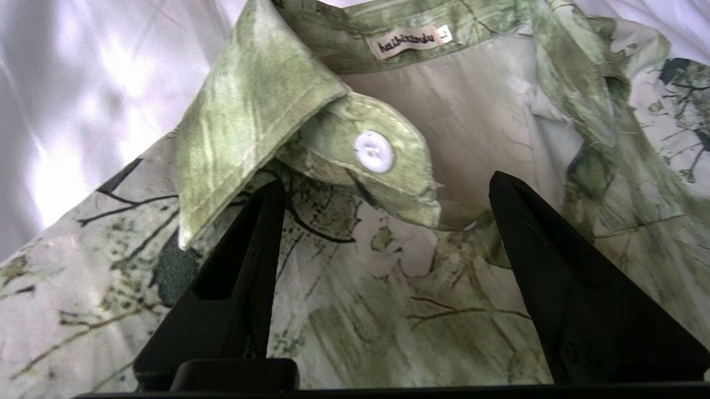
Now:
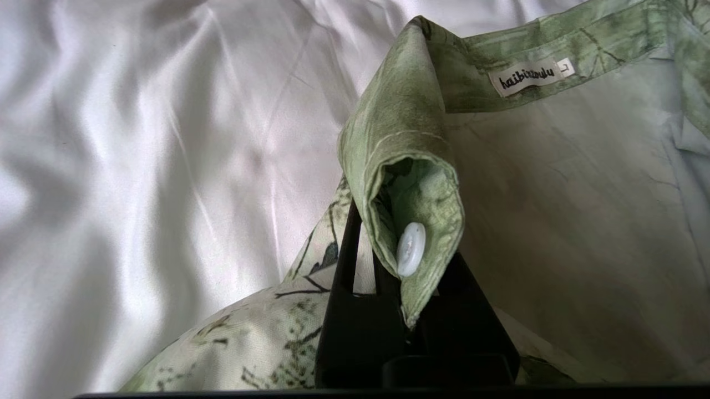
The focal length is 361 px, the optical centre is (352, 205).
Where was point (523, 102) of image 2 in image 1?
[402, 64]
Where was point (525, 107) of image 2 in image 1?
[404, 69]
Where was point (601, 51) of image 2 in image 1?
[476, 22]
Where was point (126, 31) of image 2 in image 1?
out of view
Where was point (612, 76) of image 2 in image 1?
[486, 46]
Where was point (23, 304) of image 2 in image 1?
out of view
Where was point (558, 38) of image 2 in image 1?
[440, 6]
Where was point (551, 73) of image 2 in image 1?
[432, 39]
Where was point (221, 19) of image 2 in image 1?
out of view
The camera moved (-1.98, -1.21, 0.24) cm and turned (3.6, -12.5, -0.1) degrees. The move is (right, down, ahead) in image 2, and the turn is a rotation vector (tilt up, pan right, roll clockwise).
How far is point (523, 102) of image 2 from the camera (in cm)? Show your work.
Same point in image 1: (402, 64)
Lens distortion: small
Without the rotation = (402, 64) rotated by (-3.6, 12.5, 0.1) degrees = (484, 83)
Parallax in x = 484 - 523 = -39 px
Pixels from centre = 484 - 352 = 132 px
Depth = (focal length · move right - pixels from centre · move ahead) / parallax = (361 · (-1.98) - 132 · 0.24) / (-39) = (-714.78 - 31.68) / (-39) = -746.46 / (-39) = 19.1 cm
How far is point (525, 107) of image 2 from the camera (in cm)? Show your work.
Same point in image 1: (404, 69)
Lens distortion: small
Without the rotation = (404, 69) rotated by (-3.6, 12.5, 0.1) degrees = (486, 88)
Parallax in x = 486 - 525 = -39 px
Pixels from centre = 486 - 352 = 134 px
Depth = (focal length · move right - pixels from centre · move ahead) / parallax = (361 · (-1.98) - 134 · 0.24) / (-39) = (-714.78 - 32.16) / (-39) = -746.94 / (-39) = 19.2 cm
